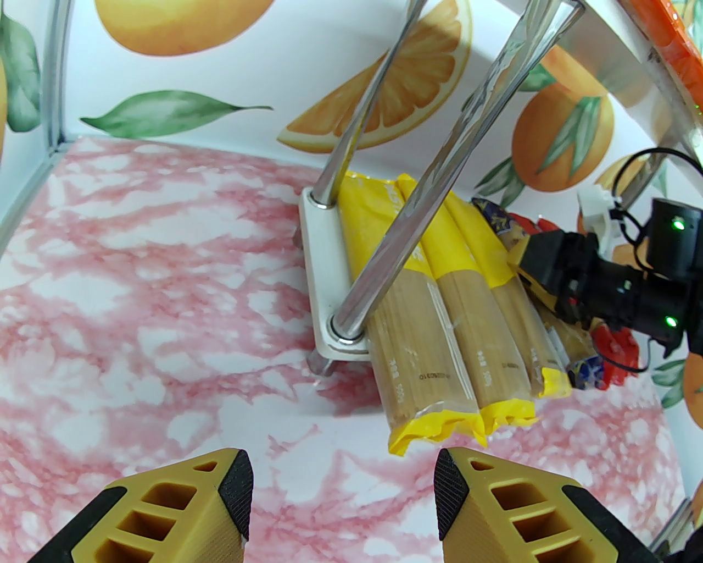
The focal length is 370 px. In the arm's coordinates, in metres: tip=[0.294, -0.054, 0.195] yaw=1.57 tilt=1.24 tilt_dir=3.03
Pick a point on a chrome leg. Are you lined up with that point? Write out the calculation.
Chrome leg: at (545, 20)
Spot straight below the gripper: (241, 517)
Error right in the image ~ 0.051 m
Error up in the image ~ 0.115 m
Image right, in the arm's axes = (cos(yaw), sin(yaw)) = (cos(1.57), sin(1.57)) = (0.001, 1.000)
Image up, in the arm's axes = (-sin(yaw), cos(yaw)) = (-1.000, 0.001)
Move = error right * image right + error up * image up = 0.051 * (0.001, 1.000) + 0.115 * (-1.000, 0.001) = (-0.115, 0.051) m
Goal = tip + move = (0.294, -0.054) + (-0.115, 0.051) = (0.179, -0.003) m
Length of the move = sqrt((-0.115)**2 + 0.051**2) = 0.126 m
Lined up (within 0.02 m)? 0.126 >= 0.02, so no
